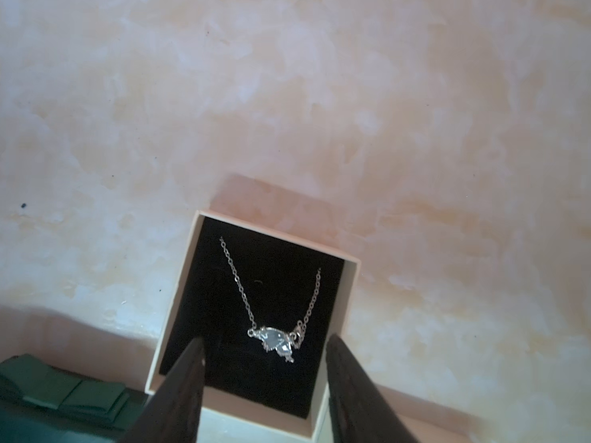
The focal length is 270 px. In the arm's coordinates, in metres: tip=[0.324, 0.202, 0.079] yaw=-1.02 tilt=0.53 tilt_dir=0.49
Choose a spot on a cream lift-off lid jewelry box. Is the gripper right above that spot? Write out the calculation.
Cream lift-off lid jewelry box: pixel (308, 255)
Going straight down, the gripper lands at: (260, 302)
Gap right in the picture ~ 0.028 m
Gap up in the picture ~ 0.026 m
Picture right, in the arm's axes = (cos(yaw), sin(yaw)) = (cos(-1.02), sin(-1.02)) = (0.523, -0.852)
Picture up, in the arm's axes = (-sin(yaw), cos(yaw)) = (0.852, 0.523)
Move = gap right * picture right + gap up * picture up = 0.028 * (0.523, -0.852) + 0.026 * (0.852, 0.523) = (0.037, -0.010) m
New position = tip + move = (0.324, 0.202) + (0.037, -0.010) = (0.361, 0.192) m
Distance to move = sqrt(0.037**2 + (-0.010)**2) = 0.038 m
Lined up (within 0.02 m)? 0.038 >= 0.02, so no
